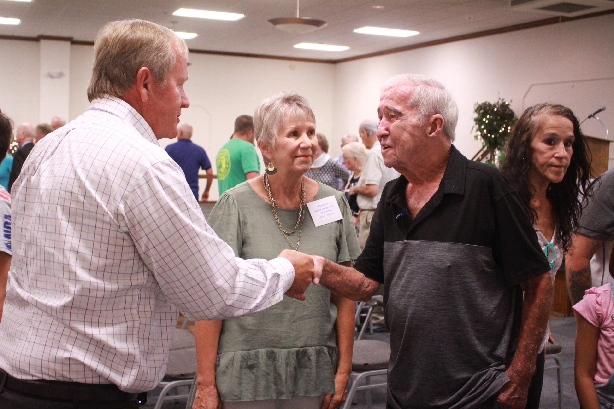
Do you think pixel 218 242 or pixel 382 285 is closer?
pixel 218 242

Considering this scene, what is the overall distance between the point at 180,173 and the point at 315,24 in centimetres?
616

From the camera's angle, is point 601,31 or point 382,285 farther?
point 601,31

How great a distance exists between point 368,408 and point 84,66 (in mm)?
11820

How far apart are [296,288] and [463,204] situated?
535 mm

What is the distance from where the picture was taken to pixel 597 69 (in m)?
8.64

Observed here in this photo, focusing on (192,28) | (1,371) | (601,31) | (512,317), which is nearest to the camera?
(1,371)

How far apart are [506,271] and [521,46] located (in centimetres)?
960

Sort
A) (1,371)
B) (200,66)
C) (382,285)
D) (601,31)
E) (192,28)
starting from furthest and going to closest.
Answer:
(200,66) → (192,28) → (601,31) → (382,285) → (1,371)

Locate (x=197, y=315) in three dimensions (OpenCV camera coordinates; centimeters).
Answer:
(-26, 27, 134)

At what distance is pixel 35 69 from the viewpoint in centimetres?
1250

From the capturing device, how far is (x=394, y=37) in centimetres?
1160

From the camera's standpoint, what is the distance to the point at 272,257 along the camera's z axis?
187cm

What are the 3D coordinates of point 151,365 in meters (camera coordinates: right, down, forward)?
(-0.37, 0.38, 1.34)

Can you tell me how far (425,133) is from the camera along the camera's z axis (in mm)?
1649

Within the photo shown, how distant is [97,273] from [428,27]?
10193 millimetres

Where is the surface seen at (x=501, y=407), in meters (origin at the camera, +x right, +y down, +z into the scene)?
(0.53, 0.55, 1.52)

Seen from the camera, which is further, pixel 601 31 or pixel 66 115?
pixel 66 115

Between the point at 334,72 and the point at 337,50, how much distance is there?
2.17 meters

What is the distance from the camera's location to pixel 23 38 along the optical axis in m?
12.3

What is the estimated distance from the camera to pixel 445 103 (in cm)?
167

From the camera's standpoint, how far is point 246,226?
6.21 ft

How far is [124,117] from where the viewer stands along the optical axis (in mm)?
1362
